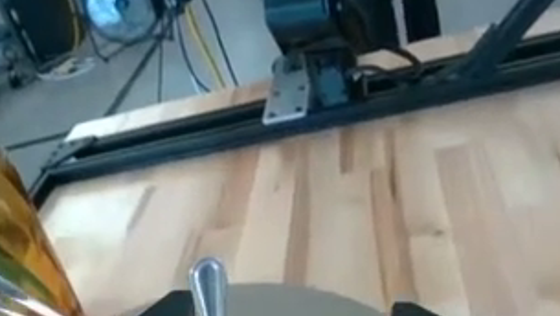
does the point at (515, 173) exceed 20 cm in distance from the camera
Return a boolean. True
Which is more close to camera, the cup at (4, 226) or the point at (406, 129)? cup at (4, 226)
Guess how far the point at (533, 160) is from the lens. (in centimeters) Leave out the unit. 50.5
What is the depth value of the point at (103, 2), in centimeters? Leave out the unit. 365.5
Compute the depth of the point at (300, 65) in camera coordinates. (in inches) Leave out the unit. 25.4
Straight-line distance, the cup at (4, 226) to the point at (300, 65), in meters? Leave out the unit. 0.346
